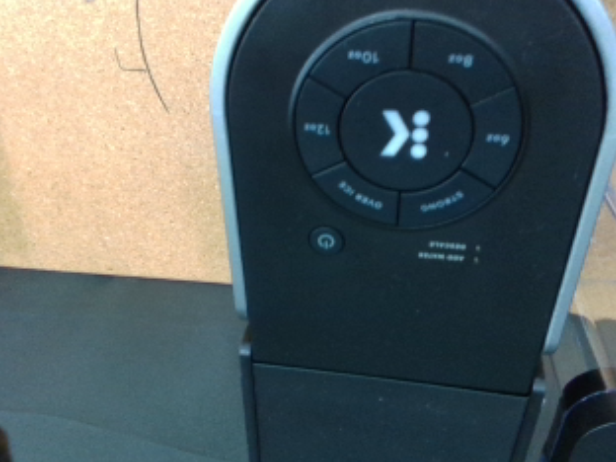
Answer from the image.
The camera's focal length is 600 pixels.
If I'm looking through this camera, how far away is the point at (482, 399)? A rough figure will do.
9 in from the camera.
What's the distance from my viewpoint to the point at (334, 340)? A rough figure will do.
9 in, roughly.
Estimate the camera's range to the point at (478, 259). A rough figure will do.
Around 8 in.
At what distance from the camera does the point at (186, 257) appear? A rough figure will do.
Close to 25 in.
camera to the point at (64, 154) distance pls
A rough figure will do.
Looks like 23 in.
